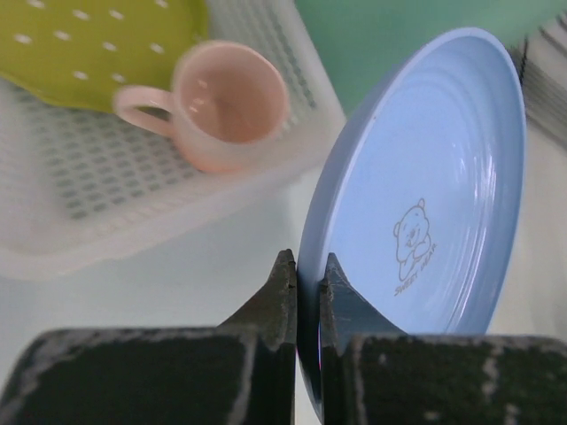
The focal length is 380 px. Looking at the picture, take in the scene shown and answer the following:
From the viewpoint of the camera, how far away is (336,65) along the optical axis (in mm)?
352

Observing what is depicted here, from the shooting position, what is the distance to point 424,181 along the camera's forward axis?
18.8cm

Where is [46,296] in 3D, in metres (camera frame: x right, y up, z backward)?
(-0.183, -0.065, -0.311)

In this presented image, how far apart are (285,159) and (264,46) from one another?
0.12 metres

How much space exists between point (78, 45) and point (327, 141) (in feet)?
0.76

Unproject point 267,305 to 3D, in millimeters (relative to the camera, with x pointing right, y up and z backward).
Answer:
(-4, -22, -93)

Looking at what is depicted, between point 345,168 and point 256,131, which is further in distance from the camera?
point 256,131

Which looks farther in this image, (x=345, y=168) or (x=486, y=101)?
(x=486, y=101)

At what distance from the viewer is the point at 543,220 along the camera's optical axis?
0.54 metres

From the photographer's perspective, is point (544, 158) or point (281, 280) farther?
point (544, 158)

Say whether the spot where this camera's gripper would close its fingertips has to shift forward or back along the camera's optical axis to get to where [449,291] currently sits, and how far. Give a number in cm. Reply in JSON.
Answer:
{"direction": "forward", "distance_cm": 7.9}

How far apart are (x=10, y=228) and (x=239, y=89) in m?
0.20

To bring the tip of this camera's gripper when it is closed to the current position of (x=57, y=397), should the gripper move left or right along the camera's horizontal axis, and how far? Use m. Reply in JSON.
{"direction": "left", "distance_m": 0.030}

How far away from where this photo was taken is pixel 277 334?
0.242 ft

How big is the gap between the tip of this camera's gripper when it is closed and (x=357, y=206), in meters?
0.03

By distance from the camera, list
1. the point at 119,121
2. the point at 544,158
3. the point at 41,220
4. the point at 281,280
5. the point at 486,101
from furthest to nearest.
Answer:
the point at 544,158
the point at 119,121
the point at 41,220
the point at 486,101
the point at 281,280

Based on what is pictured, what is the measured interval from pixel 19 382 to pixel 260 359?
2.1cm

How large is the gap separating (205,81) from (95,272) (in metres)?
0.18

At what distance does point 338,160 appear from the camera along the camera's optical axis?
0.12 metres

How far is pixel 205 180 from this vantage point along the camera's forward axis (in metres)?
0.37

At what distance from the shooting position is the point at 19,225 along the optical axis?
0.822ft

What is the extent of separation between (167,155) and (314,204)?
27.3cm

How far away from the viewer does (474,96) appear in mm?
184

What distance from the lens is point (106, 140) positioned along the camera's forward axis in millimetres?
345

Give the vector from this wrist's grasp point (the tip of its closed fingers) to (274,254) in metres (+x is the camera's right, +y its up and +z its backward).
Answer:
(-0.020, -0.023, -0.233)

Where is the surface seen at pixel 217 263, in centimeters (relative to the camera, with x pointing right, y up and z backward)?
(-6.1, -4.7, -36.2)

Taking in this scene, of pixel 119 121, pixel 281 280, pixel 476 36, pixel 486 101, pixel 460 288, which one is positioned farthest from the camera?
pixel 119 121
